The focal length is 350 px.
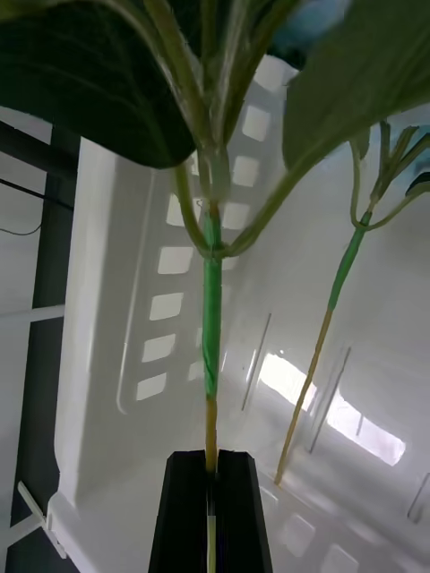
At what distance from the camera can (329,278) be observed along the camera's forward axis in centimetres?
19.9

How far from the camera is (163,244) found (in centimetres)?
17.9

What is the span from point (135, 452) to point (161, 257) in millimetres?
124

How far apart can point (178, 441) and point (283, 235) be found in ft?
0.521

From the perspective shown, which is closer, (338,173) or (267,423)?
(338,173)

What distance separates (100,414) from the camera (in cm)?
18.5

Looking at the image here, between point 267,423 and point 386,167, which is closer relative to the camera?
point 386,167

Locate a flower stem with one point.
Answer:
(211, 331)

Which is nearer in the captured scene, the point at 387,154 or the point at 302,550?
the point at 387,154

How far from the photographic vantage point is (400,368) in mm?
182

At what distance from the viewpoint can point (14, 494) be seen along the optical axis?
237.7 cm

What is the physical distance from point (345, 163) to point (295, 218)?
1.56 inches

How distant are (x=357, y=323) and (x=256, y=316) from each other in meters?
0.063

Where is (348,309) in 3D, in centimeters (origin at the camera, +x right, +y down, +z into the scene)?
(7.5, 1.3, 19.4)

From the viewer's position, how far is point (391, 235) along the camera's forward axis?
177 mm

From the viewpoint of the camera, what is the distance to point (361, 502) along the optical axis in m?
0.200

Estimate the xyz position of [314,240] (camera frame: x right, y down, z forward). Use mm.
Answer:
(58, -26, 201)

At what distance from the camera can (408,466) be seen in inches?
7.24
